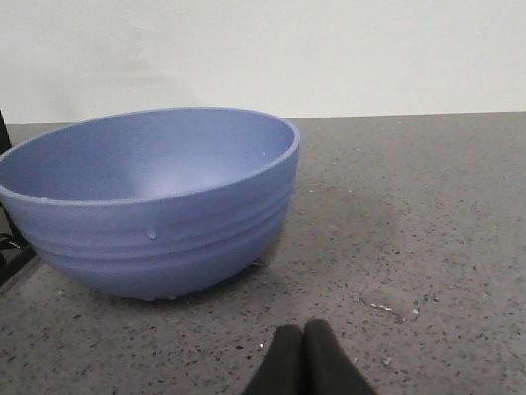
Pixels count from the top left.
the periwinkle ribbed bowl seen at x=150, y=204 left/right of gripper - Left.
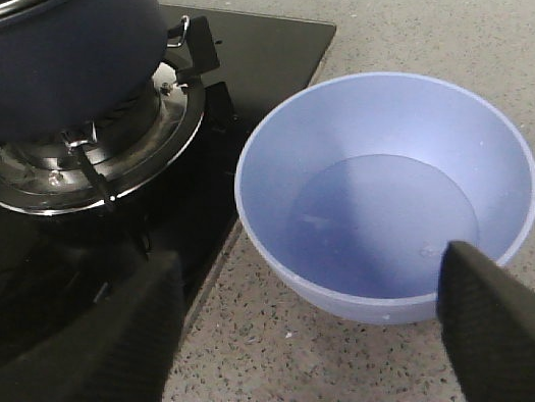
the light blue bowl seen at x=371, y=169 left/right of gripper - Right.
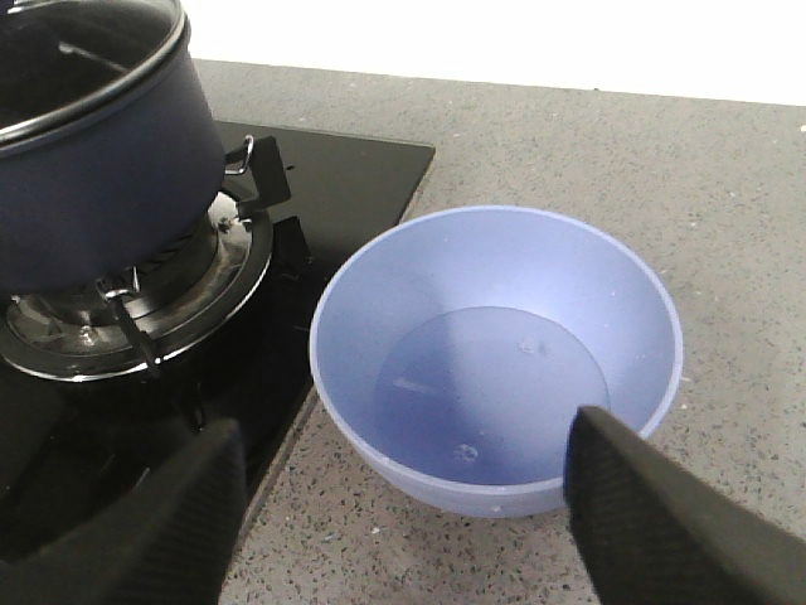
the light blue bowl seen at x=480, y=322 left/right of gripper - Right.
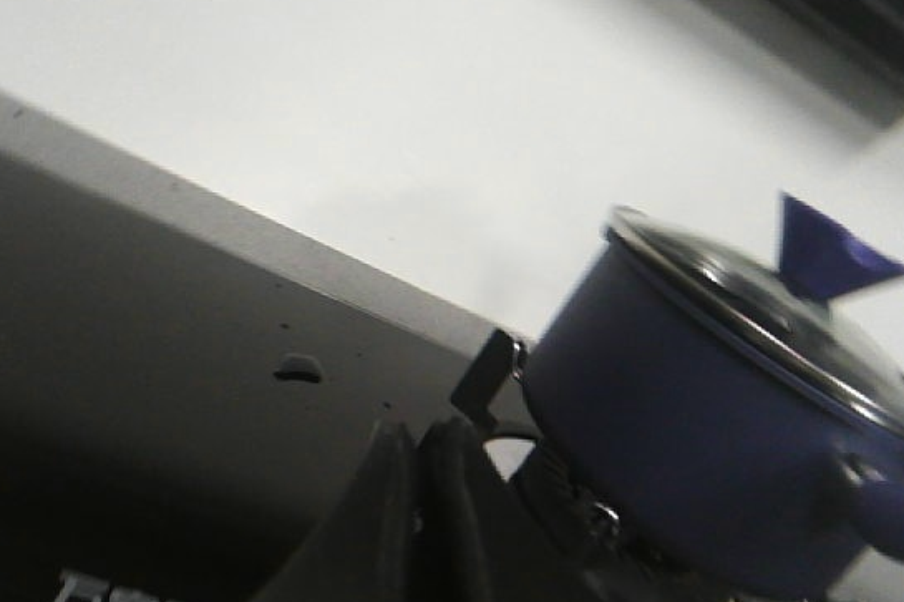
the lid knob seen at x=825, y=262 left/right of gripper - Right.
